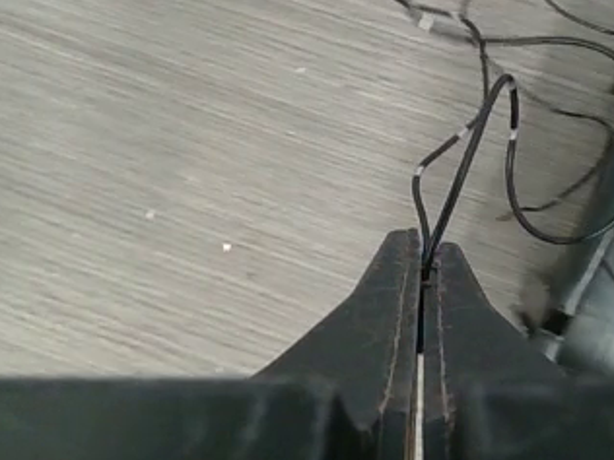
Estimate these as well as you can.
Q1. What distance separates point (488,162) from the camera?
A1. Approximately 29.7 cm.

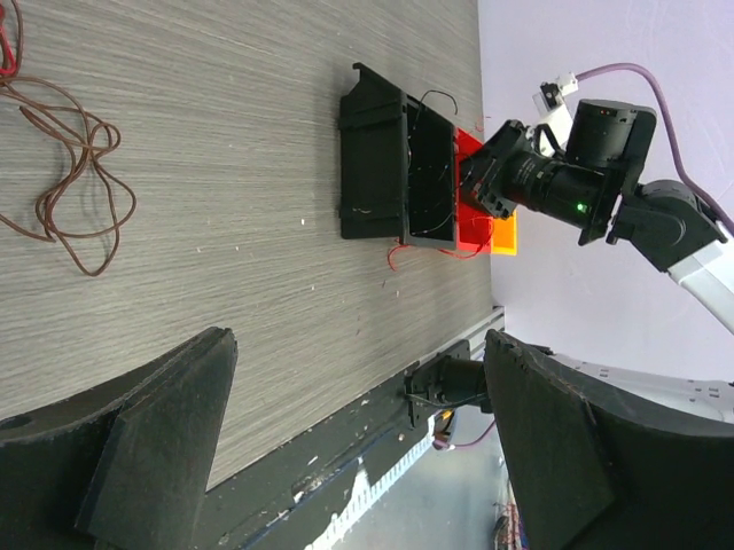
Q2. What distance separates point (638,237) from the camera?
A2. Approximately 40.5 cm.

